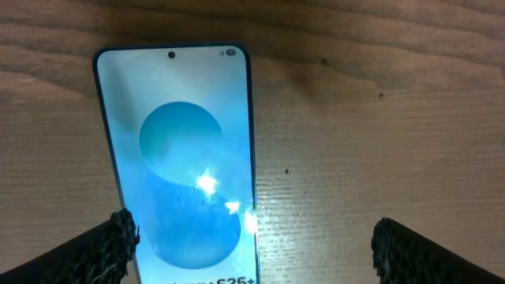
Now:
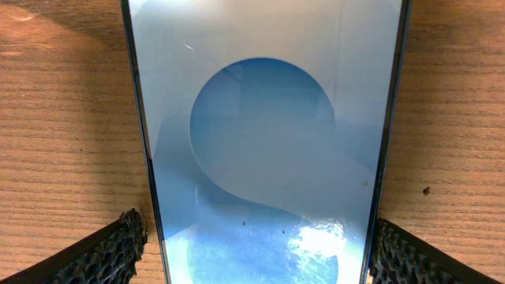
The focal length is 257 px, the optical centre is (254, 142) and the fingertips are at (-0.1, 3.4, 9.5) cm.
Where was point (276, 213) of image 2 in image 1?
[197, 191]
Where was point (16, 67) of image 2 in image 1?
[20, 110]
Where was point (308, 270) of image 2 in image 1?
[222, 227]
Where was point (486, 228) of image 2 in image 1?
[324, 191]
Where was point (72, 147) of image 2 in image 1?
[58, 160]
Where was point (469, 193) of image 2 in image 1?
[310, 171]
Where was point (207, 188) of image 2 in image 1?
[154, 179]
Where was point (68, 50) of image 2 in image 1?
[57, 99]
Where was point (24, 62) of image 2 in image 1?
[26, 107]
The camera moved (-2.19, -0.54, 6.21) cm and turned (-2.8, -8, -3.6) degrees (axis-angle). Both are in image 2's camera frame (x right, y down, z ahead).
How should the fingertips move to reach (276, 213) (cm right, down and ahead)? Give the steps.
In image 1: (197, 191)
Lens distortion: small
Corrected for the turn = (197, 191) rotated by (2.8, 8, 3.6) degrees = (232, 175)
Disparity in x = 232 - 276 = -44 px
Pixels from centre = 232 - 254 = -22 px
Depth = (focal length * move right - pixels from centre * move ahead) / disparity = (257 * (-2.19) - (-22) * 6.21) / (-44) = (-562.83 - (-136.62)) / (-44) = -426.21 / (-44) = 9.7 cm
Right of the camera = (x - centre x) * depth / focal length = (276 - 254) * 9.7 / 257 = 0.8 cm
Down from the camera = (y - centre y) * depth / focal length = (213 - 142) * 9.7 / 257 = 2.7 cm
From the fingertips = (right, down, depth) - fingertips = (0.8, 2.7, 9.7) - (-0.1, 3.4, 9.5) = (0.9, -0.7, 0.2) cm
Between the fingers? yes
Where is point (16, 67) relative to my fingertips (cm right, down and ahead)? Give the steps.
In image 1: (20, 110)
Lens distortion: small
Corrected for the turn = (20, 110) rotated by (2.8, 8, 3.6) degrees = (80, 89)
Disparity in x = 80 - 16 = 64 px
Pixels from centre = 80 - 254 = -174 px
Depth = (focal length * move right - pixels from centre * move ahead) / disparity = (257 * (-2.19) - (-174) * 6.21) / 64 = (-562.83 - (-1080.54)) / 64 = 517.71 / 64 = 8.1 cm
Right of the camera = (x - centre x) * depth / focal length = (16 - 254) * 8.1 / 257 = -7.5 cm
Down from the camera = (y - centre y) * depth / focal length = (67 - 142) * 8.1 / 257 = -2.4 cm
From the fingertips = (right, down, depth) - fingertips = (-7.5, -2.4, 8.1) - (-0.1, 3.4, 9.5) = (-7.4, -5.8, -1.4) cm
Between the fingers? no
